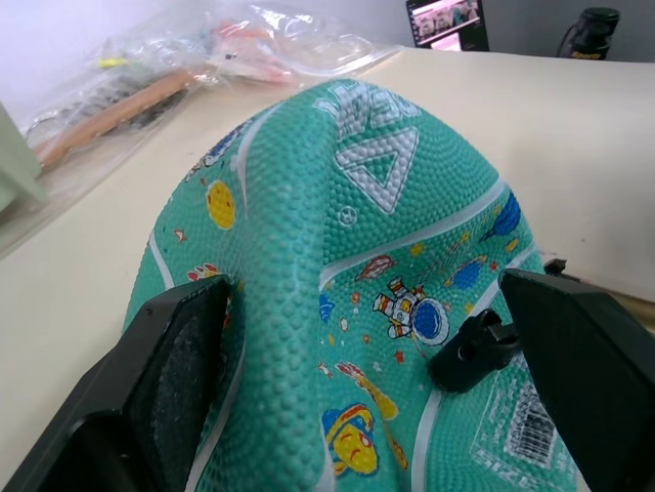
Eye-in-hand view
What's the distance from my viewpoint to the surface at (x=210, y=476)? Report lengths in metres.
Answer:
Approximately 0.074 m.
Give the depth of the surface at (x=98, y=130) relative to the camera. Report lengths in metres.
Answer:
The camera is 0.435 m from the surface at (x=98, y=130).
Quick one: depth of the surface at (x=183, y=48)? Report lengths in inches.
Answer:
It's roughly 21.5 in from the lens.
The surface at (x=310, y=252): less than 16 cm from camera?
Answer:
Yes.
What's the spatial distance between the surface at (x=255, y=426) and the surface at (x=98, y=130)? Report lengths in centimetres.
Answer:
roughly 46.1 cm
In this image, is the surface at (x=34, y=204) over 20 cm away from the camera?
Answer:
Yes.
